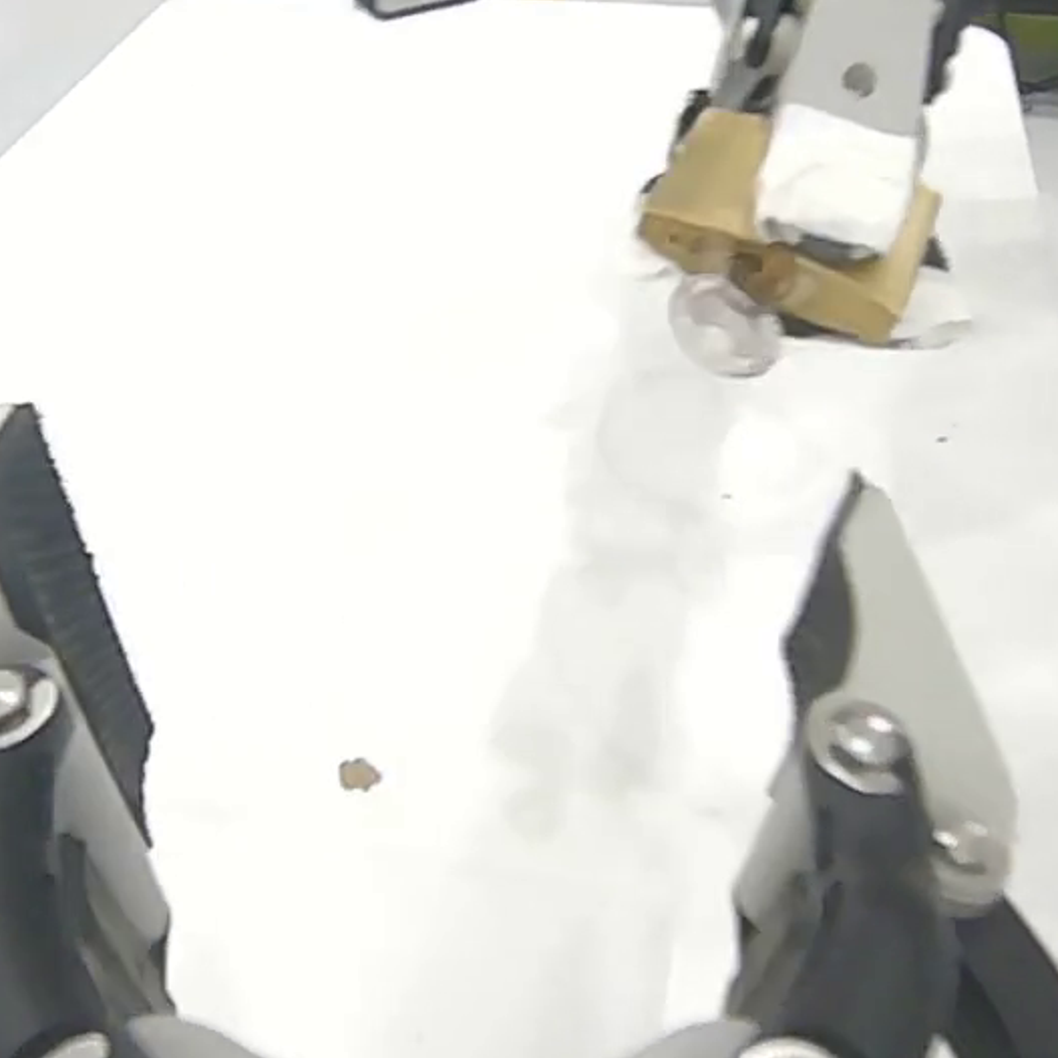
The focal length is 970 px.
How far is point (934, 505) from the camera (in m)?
0.365
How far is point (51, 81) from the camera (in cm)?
204.0
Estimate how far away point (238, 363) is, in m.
0.446
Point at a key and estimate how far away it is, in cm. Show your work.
Location: (719, 320)
Opposite edges: (674, 292), (770, 368)
Apparent size = √((770 − 674)² + (368 − 292)²) = 122 px
Physical size ≈ 2.0 cm
Distance = focal length × physical size ÷ apparent size = 970 × 2.0 ÷ 122 = 15.9 cm
